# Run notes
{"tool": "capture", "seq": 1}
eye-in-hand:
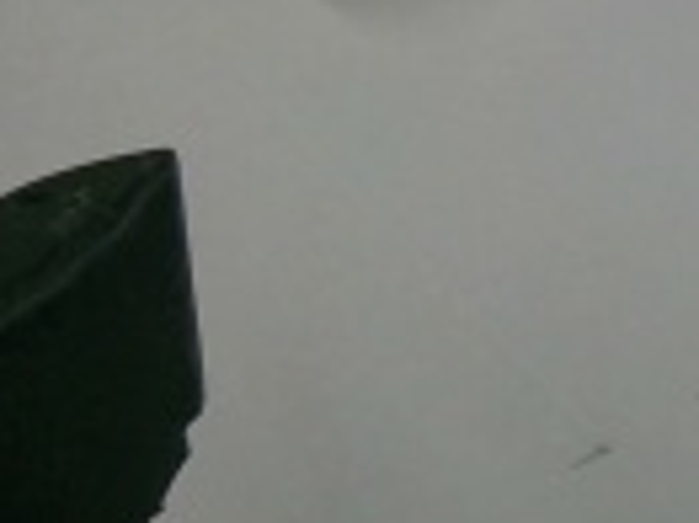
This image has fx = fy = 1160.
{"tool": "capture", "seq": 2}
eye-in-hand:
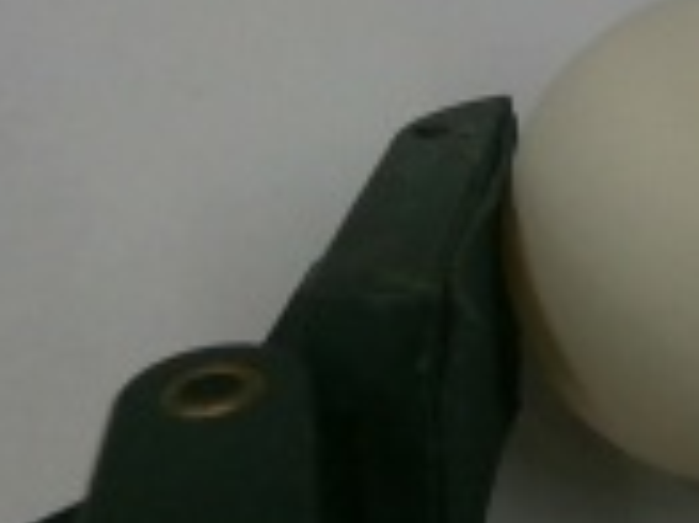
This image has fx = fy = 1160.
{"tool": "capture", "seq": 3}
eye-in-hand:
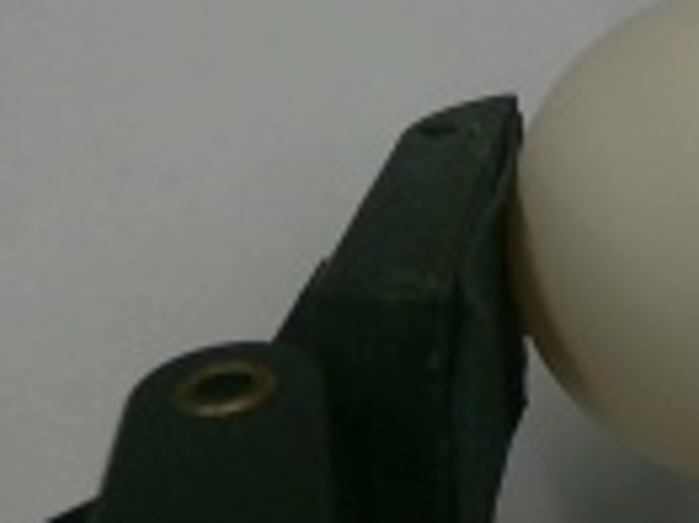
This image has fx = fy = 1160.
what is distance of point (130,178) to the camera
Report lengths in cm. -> 15.2 cm.
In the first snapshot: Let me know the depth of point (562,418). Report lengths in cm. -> 16.8 cm.
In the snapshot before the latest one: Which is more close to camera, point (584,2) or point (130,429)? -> Point (130,429).
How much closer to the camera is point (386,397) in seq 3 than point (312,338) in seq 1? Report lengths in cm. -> 11.6 cm.
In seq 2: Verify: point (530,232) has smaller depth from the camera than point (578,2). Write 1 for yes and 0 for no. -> 1
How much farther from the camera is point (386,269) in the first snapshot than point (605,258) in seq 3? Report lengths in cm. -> 12.0 cm.
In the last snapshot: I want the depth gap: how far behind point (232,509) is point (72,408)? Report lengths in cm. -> 8.4 cm.
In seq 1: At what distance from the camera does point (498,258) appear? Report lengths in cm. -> 18.9 cm.
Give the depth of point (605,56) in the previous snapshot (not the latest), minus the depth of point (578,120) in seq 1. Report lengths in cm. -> -12.7 cm.
